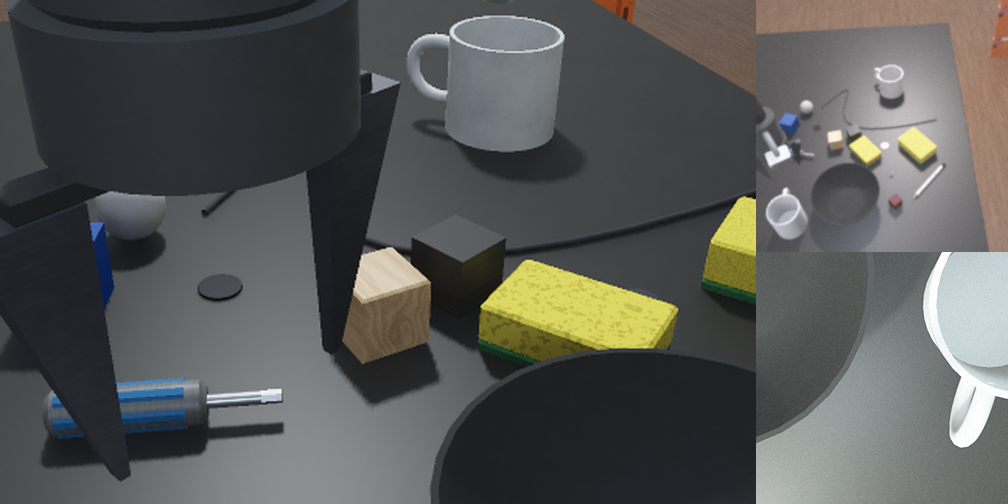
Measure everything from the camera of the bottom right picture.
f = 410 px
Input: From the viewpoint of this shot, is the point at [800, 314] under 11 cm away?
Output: nope
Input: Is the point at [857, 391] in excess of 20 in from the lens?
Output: nope
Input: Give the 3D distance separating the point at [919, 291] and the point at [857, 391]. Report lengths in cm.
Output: 7.5 cm
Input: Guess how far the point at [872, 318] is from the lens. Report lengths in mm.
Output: 260 mm
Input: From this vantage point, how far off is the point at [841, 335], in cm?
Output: 22.7 cm
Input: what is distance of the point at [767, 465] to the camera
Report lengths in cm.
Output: 28.1 cm
